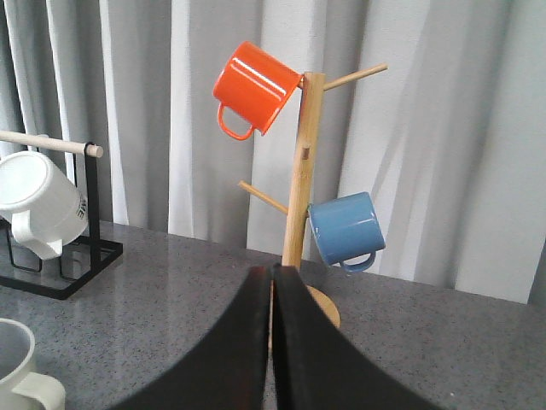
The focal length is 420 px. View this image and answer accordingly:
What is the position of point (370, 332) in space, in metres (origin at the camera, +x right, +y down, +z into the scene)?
(0.111, 0.161, 0.494)

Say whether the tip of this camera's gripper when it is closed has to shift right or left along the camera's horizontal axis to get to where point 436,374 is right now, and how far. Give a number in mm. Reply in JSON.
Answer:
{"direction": "right", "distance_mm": 166}

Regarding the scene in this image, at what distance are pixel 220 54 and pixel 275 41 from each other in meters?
0.086

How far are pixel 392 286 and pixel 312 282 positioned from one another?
11.2 centimetres

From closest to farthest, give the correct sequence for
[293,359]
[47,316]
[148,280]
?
1. [293,359]
2. [47,316]
3. [148,280]

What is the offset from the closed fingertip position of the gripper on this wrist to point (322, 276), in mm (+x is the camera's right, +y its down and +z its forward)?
(66, 83, 483)

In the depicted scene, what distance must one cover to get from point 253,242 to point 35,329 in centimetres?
31.4

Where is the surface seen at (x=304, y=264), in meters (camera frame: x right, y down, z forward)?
(0.043, 0.102, 0.627)

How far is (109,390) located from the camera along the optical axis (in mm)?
388

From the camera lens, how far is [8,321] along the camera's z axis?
32.3 centimetres

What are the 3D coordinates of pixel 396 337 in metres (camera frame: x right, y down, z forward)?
(0.140, 0.165, 0.489)

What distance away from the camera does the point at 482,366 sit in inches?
17.94

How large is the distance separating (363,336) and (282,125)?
29.6 centimetres

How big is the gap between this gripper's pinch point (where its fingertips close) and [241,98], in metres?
0.321

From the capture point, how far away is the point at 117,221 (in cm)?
71.4

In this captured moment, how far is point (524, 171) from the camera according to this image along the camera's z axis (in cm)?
51.7

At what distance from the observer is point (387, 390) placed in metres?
0.058

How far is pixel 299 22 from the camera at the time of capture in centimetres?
53.2

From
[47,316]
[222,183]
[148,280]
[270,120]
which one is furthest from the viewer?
[222,183]

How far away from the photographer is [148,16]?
0.613 metres

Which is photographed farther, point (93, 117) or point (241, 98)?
point (93, 117)

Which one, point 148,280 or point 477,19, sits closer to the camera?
point 477,19

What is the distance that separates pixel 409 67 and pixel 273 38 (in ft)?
0.588

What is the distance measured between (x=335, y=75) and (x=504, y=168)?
24.3 centimetres

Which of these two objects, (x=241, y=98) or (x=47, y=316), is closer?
(x=241, y=98)

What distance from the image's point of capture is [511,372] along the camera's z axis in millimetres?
449

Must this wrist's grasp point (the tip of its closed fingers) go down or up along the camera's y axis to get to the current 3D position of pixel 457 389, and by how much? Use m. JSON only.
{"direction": "down", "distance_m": 0.162}
